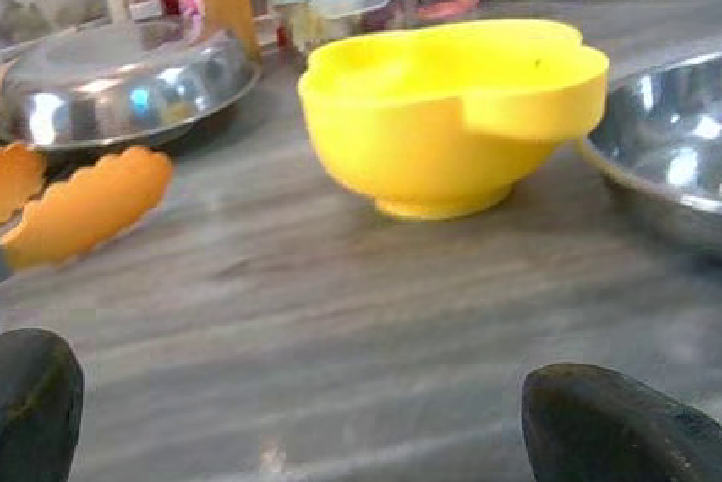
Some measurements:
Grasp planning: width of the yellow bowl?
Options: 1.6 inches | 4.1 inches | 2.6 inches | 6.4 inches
4.1 inches
